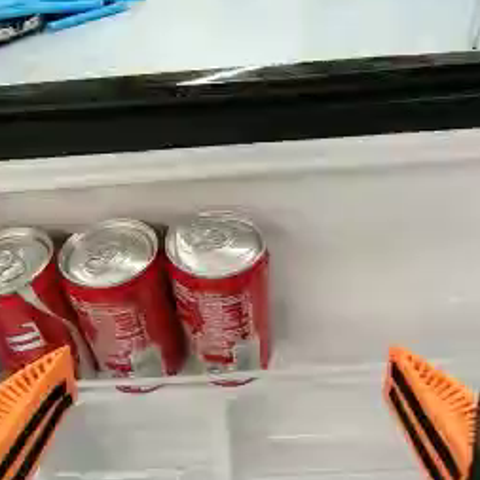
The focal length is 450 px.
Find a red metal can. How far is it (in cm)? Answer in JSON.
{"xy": [222, 296], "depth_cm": 23.0}
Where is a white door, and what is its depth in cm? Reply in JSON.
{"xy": [454, 217], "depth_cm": 26.7}
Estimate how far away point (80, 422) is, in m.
0.320
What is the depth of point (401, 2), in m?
2.881
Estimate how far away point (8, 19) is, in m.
2.780
